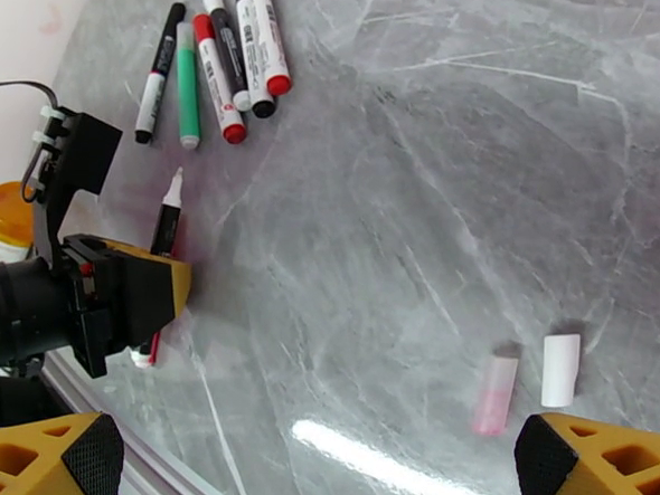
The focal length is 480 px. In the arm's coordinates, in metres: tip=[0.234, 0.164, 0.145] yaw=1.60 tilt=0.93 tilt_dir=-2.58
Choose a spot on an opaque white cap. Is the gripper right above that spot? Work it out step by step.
Opaque white cap: pixel (562, 369)
Where the gripper would land: (486, 389)
Error right in the picture: about 0.036 m
Error up in the picture: about 0.007 m
Picture right, in the arm's axes = (cos(yaw), sin(yaw)) = (cos(1.60), sin(1.60)) = (-0.029, 1.000)
Picture up, in the arm's axes = (-sin(yaw), cos(yaw)) = (-1.000, -0.029)
Move = error right * picture right + error up * picture up = 0.036 * (-0.029, 1.000) + 0.007 * (-1.000, -0.029) = (-0.008, 0.036) m
New position = tip + move = (0.234, 0.164) + (-0.008, 0.036) = (0.226, 0.200) m
Distance to move = sqrt((-0.008)^2 + 0.036^2) = 0.037 m
Lined up (within 0.02 m)? 0.037 >= 0.02, so no
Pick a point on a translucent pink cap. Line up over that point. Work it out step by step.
Translucent pink cap: pixel (497, 394)
Where the gripper would land: (486, 389)
Error right in the picture: about 0.005 m
Error up in the picture: about -0.002 m
Picture right, in the arm's axes = (cos(yaw), sin(yaw)) = (cos(1.60), sin(1.60)) = (-0.029, 1.000)
Picture up, in the arm's axes = (-sin(yaw), cos(yaw)) = (-1.000, -0.029)
Move = error right * picture right + error up * picture up = 0.005 * (-0.029, 1.000) + (-0.002) * (-1.000, -0.029) = (0.002, 0.005) m
New position = tip + move = (0.234, 0.164) + (0.002, 0.005) = (0.236, 0.169) m
Distance to move = sqrt(0.002^2 + 0.005^2) = 0.005 m
Lined up already (within 0.02 m)? 0.005 < 0.02, so yes
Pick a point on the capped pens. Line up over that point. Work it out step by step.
Capped pens: pixel (217, 62)
Where the gripper would land: (486, 389)
Error right in the picture: about -0.178 m
Error up in the picture: about 0.232 m
Picture right, in the arm's axes = (cos(yaw), sin(yaw)) = (cos(1.60), sin(1.60)) = (-0.029, 1.000)
Picture up, in the arm's axes = (-sin(yaw), cos(yaw)) = (-1.000, -0.029)
Move = error right * picture right + error up * picture up = -0.178 * (-0.029, 1.000) + 0.232 * (-1.000, -0.029) = (-0.227, -0.185) m
New position = tip + move = (0.234, 0.164) + (-0.227, -0.185) = (0.007, -0.021) m
Distance to move = sqrt((-0.227)^2 + (-0.185)^2) = 0.293 m
Lined up already (within 0.02 m)? 0.293 >= 0.02, so no
